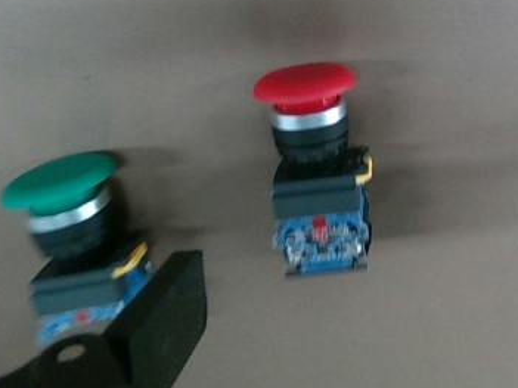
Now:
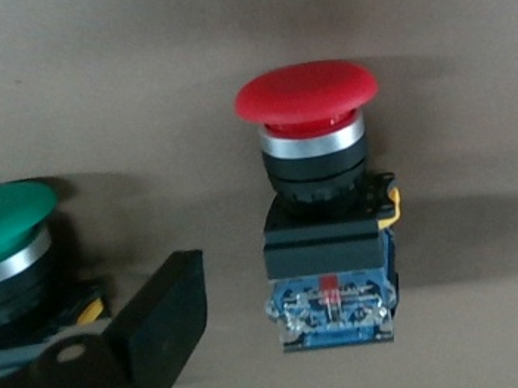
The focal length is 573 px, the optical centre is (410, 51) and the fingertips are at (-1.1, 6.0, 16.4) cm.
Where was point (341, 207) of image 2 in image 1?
[329, 167]
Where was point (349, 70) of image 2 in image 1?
[335, 69]
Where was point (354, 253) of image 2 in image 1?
[338, 200]
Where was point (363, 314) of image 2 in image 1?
[344, 247]
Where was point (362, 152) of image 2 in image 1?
[345, 127]
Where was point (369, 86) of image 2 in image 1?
[351, 80]
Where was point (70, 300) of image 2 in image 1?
[122, 243]
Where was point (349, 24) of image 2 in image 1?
[336, 35]
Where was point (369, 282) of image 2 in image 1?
[349, 222]
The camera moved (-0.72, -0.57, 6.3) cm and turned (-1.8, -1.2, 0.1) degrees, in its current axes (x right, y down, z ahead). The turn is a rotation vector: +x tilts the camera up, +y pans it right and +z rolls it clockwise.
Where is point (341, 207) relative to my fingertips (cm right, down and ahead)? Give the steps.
Match in image 1: (329, 167)
Lens distortion: small
Without the rotation = (329, 167) rotated by (1.8, 1.2, -0.1) degrees = (342, 148)
Disparity in y = 148 − 207 = -59 px
Pixels from centre = 148 − 51 = 97 px
Depth = (focal length × move down − pixels from centre × move ahead) / disparity = (573 × (-0.57) − 97 × 6.3) / (-59) = (-326.61 − 611.1) / (-59) = -937.71 / (-59) = 15.9 cm
Right of the camera = (x − centre x) × depth / focal length = (341 − 410) × 15.9 / 573 = -1.9 cm
Down from the camera = (y − centre y) × depth / focal length = (207 − 51) × 15.9 / 573 = 4.3 cm
From the fingertips = (right, down, depth) − fingertips = (-1.9, 4.3, 15.9) − (-1.1, 6.0, 16.4) = (-0.8, -1.7, -0.5) cm
Between the fingers? maybe
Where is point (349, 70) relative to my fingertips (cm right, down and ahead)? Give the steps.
Match in image 1: (335, 69)
Lens distortion: small
Without the rotation = (335, 69) rotated by (1.8, 1.2, -0.1) degrees = (347, 51)
Disparity in y = 51 − 70 = -19 px
Pixels from centre = 51 − 51 = 0 px
Depth = (focal length × move down − pixels from centre × move ahead) / disparity = (573 × (-0.57) − 0 × 6.3) / (-19) = (-326.61 − 0) / (-19) = -326.61 / (-19) = 17.2 cm
Right of the camera = (x − centre x) × depth / focal length = (349 − 410) × 17.2 / 573 = -1.8 cm
Down from the camera = (y − centre y) × depth / focal length = (70 − 51) × 17.2 / 573 = 0.6 cm
From the fingertips = (right, down, depth) − fingertips = (-1.8, 0.6, 17.2) − (-1.1, 6.0, 16.4) = (-0.7, -5.4, 0.8) cm
Between the fingers? no
